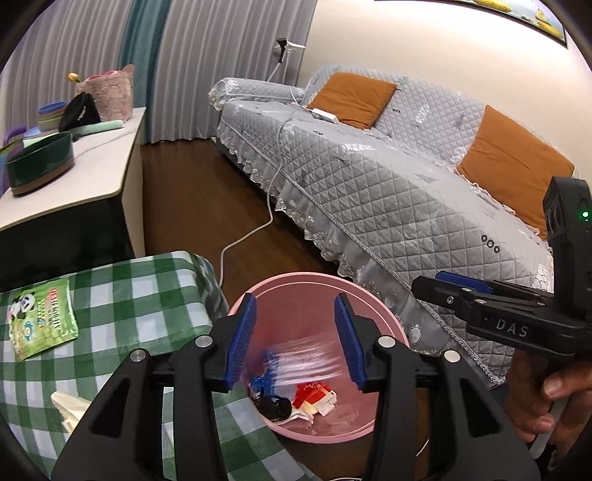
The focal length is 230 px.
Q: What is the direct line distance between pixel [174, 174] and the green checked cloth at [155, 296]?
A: 122.6 cm
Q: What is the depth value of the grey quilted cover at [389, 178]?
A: 49.3 cm
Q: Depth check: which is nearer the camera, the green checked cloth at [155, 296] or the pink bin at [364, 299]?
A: the green checked cloth
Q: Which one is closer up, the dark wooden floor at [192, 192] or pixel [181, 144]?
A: the dark wooden floor at [192, 192]
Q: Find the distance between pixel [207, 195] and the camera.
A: 105.8 cm
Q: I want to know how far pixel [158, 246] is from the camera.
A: 70.9 cm
